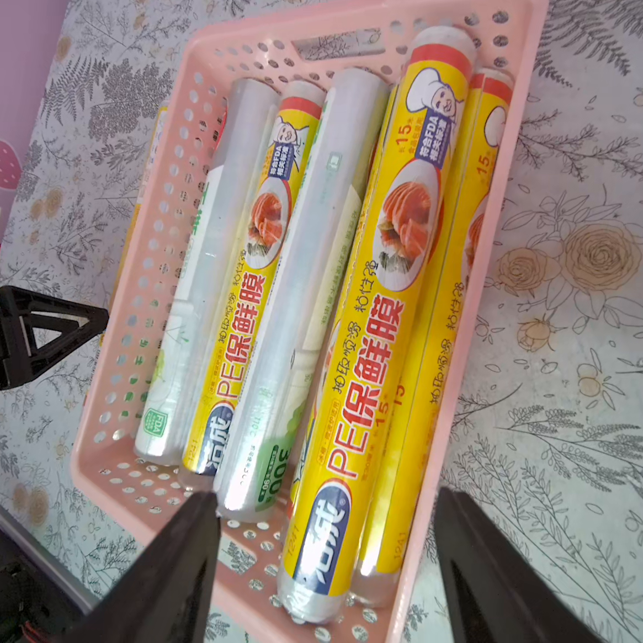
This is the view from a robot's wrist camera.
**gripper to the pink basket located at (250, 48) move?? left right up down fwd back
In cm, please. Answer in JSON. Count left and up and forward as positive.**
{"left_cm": 5.8, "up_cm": 12.5, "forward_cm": 27.1}

